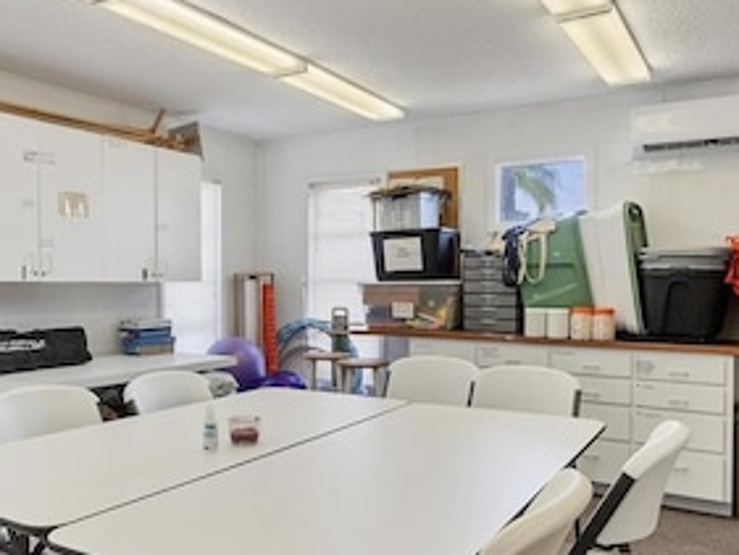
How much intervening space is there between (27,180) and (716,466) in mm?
4419

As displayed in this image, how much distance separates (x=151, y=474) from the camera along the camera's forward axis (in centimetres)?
197

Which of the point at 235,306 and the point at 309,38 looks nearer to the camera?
the point at 309,38

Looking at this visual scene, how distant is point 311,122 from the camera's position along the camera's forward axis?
596 centimetres

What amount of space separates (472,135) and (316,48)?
6.71ft

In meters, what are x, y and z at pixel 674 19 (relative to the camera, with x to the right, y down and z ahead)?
(1.56, -1.33, 3.77)

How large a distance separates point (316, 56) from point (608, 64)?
1782mm

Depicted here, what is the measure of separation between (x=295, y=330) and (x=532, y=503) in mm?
4579

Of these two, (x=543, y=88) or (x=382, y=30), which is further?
(x=543, y=88)

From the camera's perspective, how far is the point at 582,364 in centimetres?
459

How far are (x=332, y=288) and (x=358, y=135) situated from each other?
140 centimetres

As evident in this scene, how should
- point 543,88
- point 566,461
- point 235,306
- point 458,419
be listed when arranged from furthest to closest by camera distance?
point 235,306
point 543,88
point 458,419
point 566,461

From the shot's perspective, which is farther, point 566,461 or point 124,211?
point 124,211

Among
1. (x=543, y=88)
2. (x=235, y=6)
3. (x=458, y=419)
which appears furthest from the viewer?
(x=543, y=88)

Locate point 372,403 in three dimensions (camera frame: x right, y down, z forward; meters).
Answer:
(-0.01, 0.60, 3.26)

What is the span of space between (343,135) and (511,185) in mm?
1612

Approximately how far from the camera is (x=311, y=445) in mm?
2399

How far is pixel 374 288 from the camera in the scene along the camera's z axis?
558 cm

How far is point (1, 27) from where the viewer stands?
11.7ft

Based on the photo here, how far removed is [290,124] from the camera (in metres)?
6.05

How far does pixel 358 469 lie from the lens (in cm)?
211

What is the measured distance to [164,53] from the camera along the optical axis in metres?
4.08

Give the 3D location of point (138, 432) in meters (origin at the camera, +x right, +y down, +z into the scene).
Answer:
(-0.88, 0.58, 2.49)
